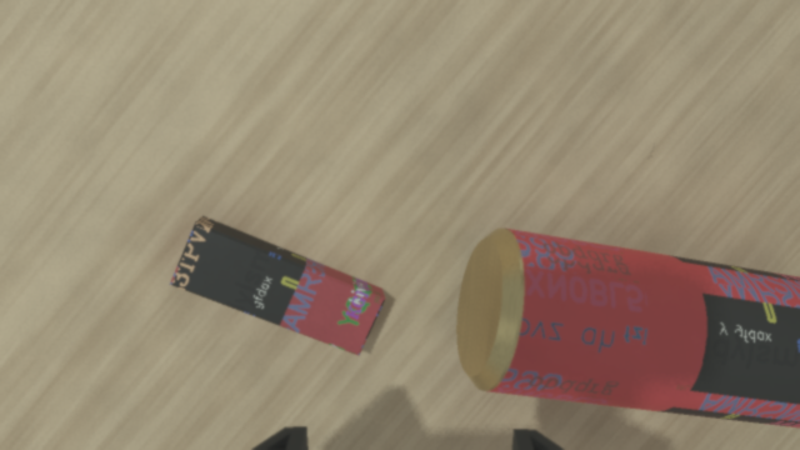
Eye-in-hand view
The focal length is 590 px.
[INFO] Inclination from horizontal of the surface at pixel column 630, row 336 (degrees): 11°
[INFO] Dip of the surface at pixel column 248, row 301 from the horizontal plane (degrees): 0°
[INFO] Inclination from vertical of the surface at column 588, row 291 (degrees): 55°
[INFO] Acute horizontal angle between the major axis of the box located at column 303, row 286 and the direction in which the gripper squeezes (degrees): 25°
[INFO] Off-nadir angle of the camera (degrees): 13°
